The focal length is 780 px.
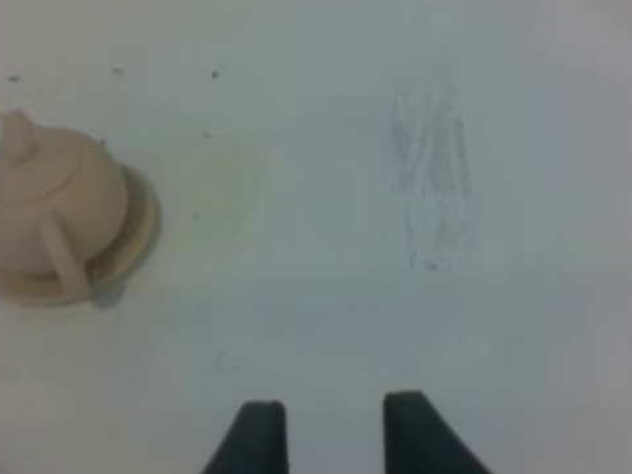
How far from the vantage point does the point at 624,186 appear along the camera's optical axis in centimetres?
45.0

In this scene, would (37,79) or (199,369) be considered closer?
(199,369)

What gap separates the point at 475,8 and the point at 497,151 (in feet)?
0.45

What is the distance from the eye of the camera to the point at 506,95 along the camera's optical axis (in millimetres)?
501

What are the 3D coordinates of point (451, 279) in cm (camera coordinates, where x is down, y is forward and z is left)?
(2.3, 41.8, -7.2)

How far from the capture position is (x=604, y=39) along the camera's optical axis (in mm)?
528

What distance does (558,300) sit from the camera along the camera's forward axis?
1.330 feet

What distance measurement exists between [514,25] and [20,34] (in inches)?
14.10

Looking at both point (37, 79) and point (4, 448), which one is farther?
point (37, 79)

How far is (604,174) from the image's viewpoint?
456 mm

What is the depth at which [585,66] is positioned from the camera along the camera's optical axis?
0.51m

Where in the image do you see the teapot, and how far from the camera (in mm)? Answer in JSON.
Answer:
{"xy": [42, 207], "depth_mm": 399}

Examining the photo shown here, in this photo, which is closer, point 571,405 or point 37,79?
point 571,405

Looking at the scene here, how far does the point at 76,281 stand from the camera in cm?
41.7

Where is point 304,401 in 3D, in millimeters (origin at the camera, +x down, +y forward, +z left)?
(80, 380, 5)

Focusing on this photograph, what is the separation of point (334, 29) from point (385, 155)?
4.89 inches

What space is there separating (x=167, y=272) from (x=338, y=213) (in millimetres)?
103

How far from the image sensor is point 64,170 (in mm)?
405
